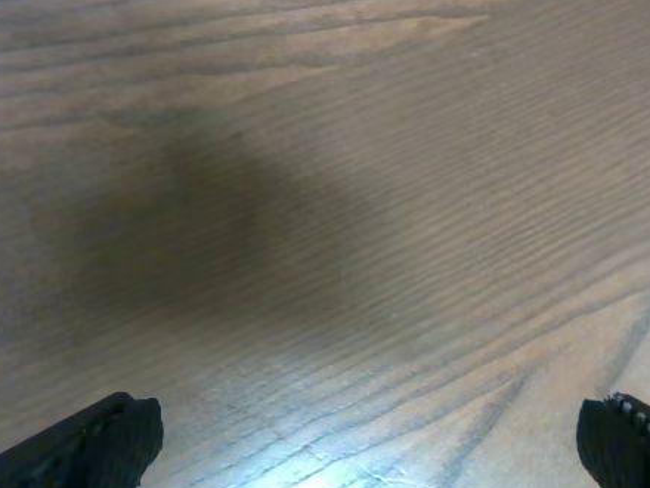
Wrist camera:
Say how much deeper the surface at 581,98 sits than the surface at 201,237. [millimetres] about 55mm
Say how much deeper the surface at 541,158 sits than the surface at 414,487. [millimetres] about 50mm
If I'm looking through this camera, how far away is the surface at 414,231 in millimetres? about 233mm
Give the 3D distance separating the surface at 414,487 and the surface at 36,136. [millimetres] about 221mm
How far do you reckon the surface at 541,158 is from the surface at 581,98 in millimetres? about 52mm
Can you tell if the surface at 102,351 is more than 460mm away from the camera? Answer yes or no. no
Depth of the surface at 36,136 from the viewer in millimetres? about 214mm
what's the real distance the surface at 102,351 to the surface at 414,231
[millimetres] about 145mm
